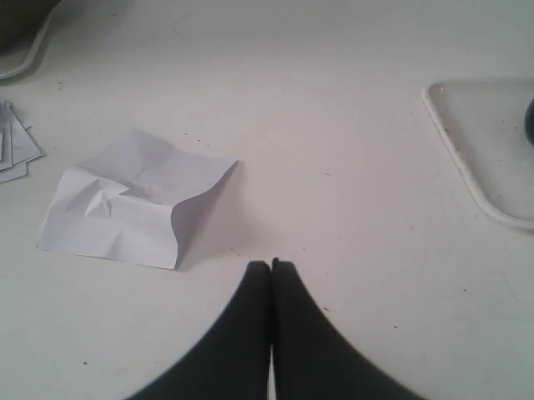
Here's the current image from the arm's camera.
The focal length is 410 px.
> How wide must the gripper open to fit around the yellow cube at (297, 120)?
The camera can't see the yellow cube from here.
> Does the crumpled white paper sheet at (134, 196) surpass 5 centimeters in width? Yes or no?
yes
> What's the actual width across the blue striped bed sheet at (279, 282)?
I'd need a view that shows the blue striped bed sheet, and this one doesn't.
